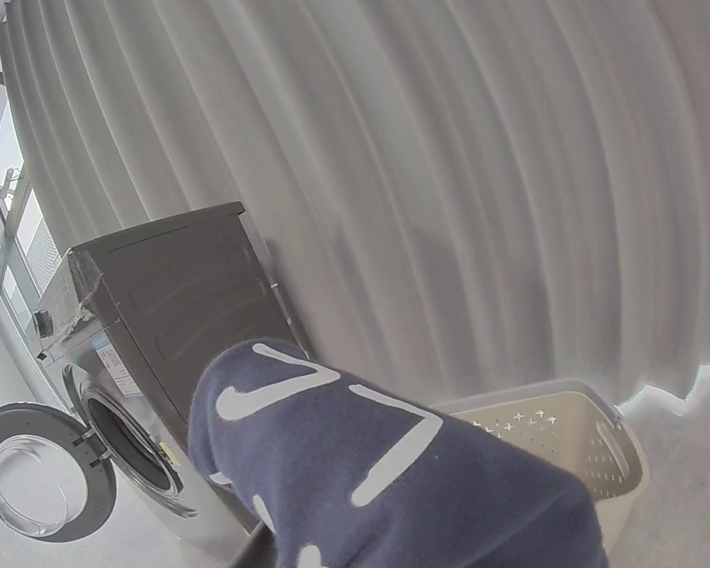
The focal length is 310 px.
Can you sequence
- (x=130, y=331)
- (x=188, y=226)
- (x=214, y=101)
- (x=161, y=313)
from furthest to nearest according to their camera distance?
(x=214, y=101)
(x=188, y=226)
(x=161, y=313)
(x=130, y=331)

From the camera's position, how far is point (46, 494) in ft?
1.51

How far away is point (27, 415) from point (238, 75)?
106.3 centimetres

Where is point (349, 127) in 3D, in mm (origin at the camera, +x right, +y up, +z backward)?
(-6, 389, -750)

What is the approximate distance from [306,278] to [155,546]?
107.0 cm

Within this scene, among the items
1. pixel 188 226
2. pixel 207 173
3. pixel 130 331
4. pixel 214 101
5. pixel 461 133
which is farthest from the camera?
pixel 207 173

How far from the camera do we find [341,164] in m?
0.75

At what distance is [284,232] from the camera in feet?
2.78

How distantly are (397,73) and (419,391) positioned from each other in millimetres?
815

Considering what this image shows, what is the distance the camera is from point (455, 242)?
696 mm

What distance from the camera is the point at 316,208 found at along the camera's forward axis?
2.757ft

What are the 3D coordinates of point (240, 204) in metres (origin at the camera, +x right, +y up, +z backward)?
(-0.253, 0.185, -0.675)

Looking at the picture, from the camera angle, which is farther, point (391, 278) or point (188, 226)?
point (391, 278)

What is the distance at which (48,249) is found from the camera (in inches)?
70.66

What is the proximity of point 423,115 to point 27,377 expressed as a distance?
15.348 feet

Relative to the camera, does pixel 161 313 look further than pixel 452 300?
No

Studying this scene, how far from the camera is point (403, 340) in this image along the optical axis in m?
0.85

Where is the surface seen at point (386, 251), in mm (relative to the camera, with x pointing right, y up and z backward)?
(81, 85, -814)

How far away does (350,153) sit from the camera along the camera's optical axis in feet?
2.48

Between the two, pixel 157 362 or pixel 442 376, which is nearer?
pixel 157 362

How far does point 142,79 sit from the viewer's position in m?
0.75

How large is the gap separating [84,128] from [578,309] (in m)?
1.70

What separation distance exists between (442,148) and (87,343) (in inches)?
30.14
